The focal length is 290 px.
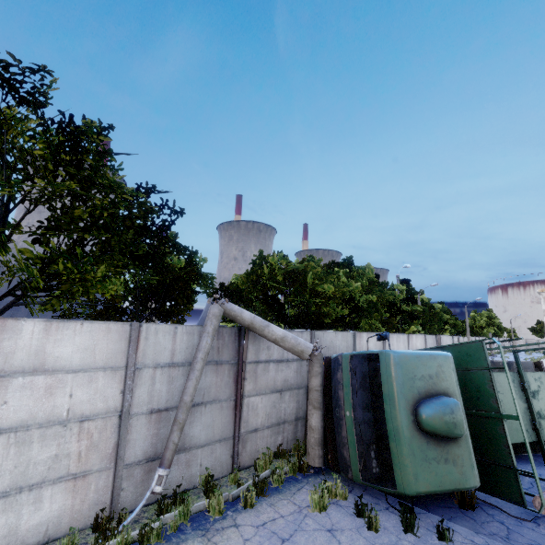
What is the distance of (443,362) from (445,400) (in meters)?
0.91

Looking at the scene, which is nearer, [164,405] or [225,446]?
[164,405]

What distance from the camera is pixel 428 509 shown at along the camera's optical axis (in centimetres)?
642

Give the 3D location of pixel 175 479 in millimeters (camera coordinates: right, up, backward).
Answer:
(-2177, -4650, -6602)

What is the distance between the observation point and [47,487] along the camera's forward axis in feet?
16.7

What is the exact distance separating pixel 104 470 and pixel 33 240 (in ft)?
24.8

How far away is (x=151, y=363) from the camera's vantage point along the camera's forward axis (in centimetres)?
653

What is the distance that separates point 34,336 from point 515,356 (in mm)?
13353

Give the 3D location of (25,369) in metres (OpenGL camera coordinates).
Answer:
(-4.31, -1.70, -5.12)

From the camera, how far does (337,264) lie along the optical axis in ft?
83.7

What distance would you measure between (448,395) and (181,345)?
622 centimetres

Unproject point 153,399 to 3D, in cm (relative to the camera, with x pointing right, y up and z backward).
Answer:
(-262, -280, -647)

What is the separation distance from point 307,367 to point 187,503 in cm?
497

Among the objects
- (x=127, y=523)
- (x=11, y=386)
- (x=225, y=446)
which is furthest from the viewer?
(x=225, y=446)

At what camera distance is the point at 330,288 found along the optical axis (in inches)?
527

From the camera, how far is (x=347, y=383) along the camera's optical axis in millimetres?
7492

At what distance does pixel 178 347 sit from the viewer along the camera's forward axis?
700 centimetres

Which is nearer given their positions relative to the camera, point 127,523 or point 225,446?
point 127,523

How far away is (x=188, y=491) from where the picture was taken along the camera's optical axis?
6.77 metres

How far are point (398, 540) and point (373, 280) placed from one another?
12.9 m

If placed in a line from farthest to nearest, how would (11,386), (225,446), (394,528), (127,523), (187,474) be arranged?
(225,446) → (187,474) → (394,528) → (127,523) → (11,386)

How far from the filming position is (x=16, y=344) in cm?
509
